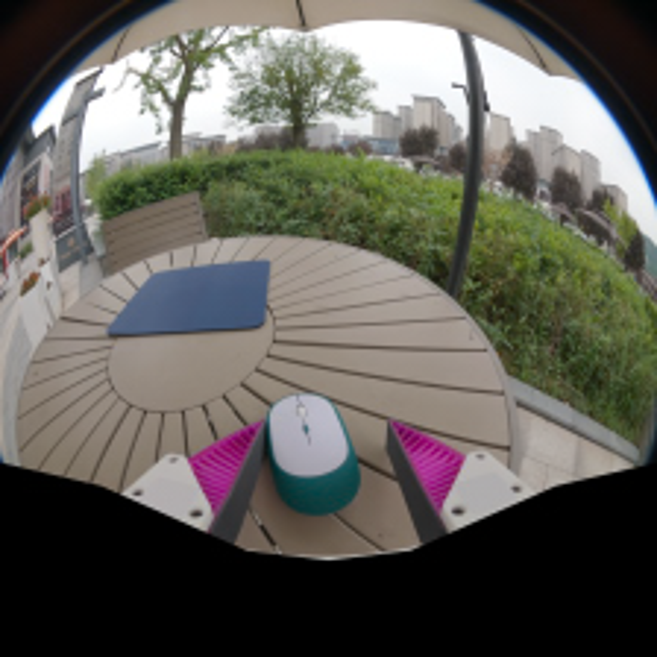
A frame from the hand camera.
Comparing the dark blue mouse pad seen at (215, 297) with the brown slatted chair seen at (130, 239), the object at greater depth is the brown slatted chair.
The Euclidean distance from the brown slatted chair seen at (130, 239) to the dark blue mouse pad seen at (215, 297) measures 801 mm.
